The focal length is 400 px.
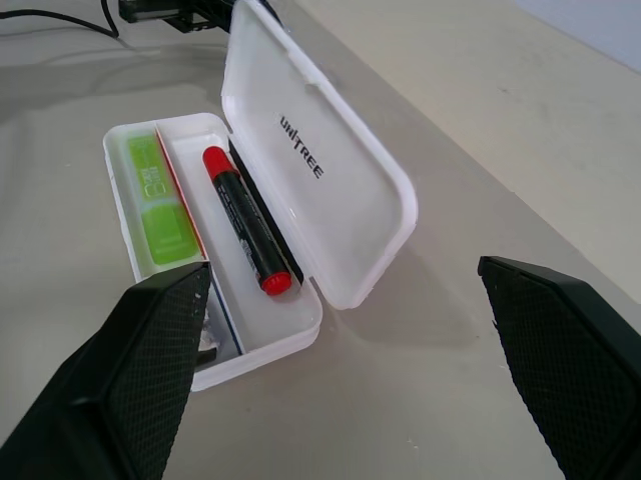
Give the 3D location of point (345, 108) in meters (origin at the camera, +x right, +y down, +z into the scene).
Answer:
(0.013, -0.059, 0.175)

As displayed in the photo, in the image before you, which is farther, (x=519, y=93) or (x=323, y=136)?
(x=519, y=93)

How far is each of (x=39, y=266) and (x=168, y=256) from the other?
75 mm

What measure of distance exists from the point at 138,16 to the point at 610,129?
0.47 m

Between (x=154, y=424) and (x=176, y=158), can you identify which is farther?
(x=176, y=158)

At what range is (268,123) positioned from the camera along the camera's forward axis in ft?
0.83

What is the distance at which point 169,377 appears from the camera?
0.07 metres

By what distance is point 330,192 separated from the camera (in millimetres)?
204

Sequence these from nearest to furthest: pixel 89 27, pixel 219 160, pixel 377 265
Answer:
pixel 377 265 → pixel 219 160 → pixel 89 27

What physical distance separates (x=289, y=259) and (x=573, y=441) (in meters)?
0.18

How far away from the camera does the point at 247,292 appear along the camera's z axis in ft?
0.75

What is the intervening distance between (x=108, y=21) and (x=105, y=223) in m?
0.27

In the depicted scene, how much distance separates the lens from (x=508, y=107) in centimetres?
41.9

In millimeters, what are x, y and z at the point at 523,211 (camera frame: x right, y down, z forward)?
(167, -23, 316)

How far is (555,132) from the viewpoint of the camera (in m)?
0.40

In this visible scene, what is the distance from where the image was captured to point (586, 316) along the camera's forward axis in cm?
6.6

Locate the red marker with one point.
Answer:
(245, 221)

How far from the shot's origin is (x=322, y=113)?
0.633ft
